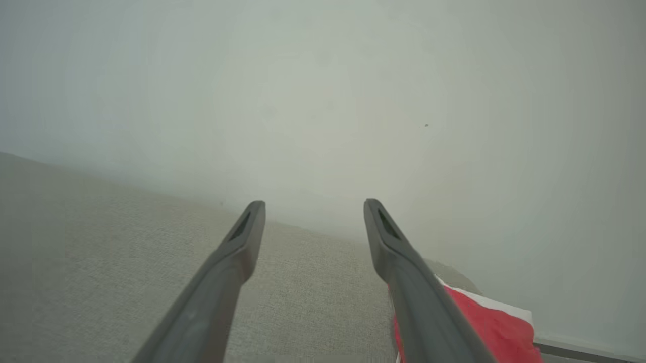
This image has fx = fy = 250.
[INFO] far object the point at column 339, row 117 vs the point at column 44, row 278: The point at column 339, row 117.
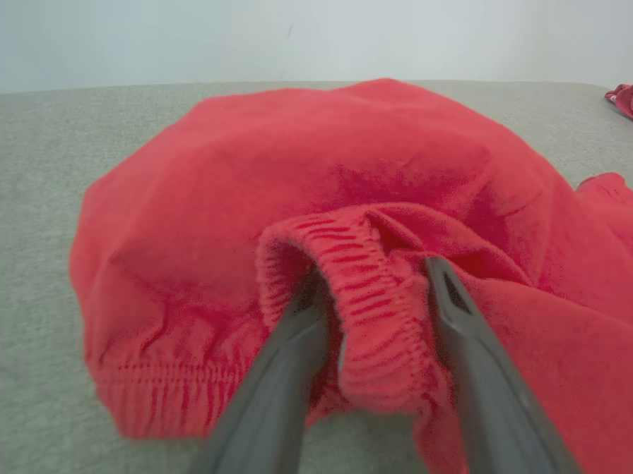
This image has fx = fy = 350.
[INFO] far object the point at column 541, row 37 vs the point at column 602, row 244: The point at column 541, row 37.
